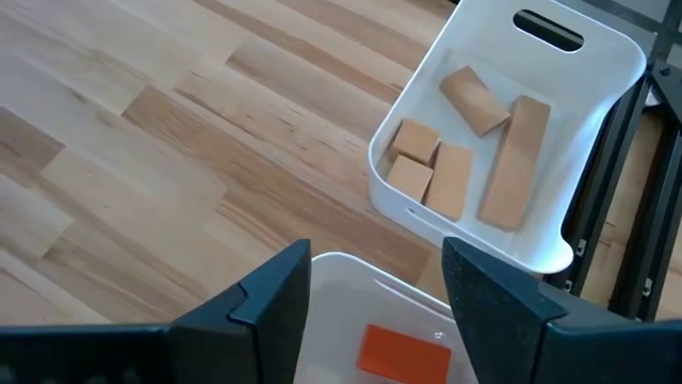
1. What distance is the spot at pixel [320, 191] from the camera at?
291 millimeters
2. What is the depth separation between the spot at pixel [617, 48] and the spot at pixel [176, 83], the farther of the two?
57 millimeters
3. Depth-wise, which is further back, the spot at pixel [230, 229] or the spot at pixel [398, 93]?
The spot at pixel [398, 93]
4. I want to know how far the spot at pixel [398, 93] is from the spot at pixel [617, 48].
169 millimeters
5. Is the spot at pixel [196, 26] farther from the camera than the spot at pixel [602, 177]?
Yes
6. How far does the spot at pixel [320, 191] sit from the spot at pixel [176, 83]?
166 millimeters
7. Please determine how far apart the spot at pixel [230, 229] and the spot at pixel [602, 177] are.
310 millimeters
